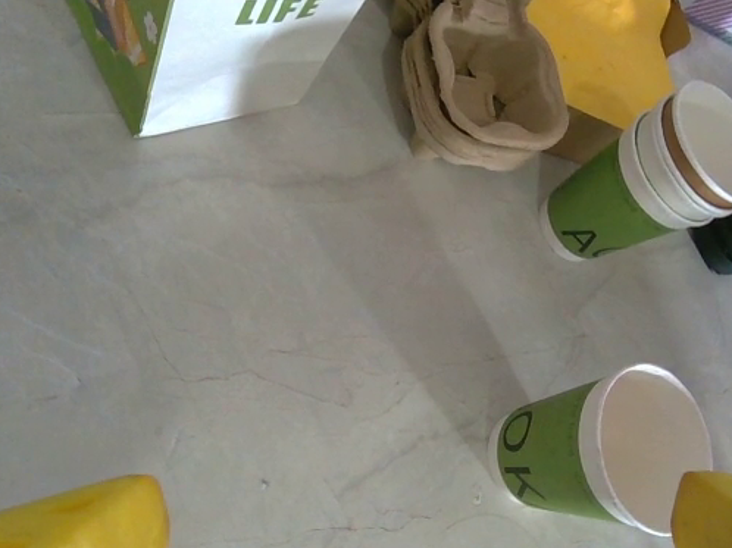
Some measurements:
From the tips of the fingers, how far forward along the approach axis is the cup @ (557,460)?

That'd be 0.169 meters.

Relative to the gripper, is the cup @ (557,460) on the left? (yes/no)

no

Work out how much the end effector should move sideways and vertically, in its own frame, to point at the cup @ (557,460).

You'd move 0.077 meters to the right and 0.147 meters down.

